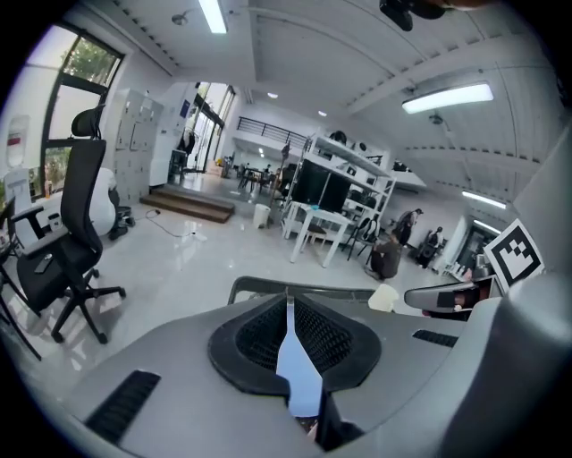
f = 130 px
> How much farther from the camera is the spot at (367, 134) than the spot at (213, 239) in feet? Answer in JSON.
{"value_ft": 2.6}
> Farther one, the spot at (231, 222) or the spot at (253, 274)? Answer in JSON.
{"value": "spot at (231, 222)"}
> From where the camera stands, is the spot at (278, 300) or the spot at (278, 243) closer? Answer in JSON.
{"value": "spot at (278, 300)"}
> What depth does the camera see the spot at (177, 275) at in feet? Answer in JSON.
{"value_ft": 3.1}
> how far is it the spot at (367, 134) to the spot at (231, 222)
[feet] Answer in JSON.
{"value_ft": 11.2}
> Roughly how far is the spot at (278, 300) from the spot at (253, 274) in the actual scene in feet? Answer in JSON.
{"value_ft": 4.5}
